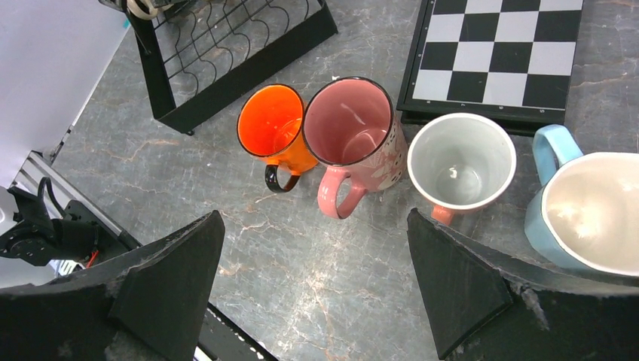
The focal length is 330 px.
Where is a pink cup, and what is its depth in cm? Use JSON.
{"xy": [351, 129], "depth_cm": 38.1}
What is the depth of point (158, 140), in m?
0.551
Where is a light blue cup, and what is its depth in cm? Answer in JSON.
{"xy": [582, 212], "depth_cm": 29.9}
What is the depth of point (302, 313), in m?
0.385
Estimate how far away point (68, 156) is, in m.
0.637
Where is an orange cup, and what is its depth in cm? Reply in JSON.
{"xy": [269, 119], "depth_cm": 41.8}
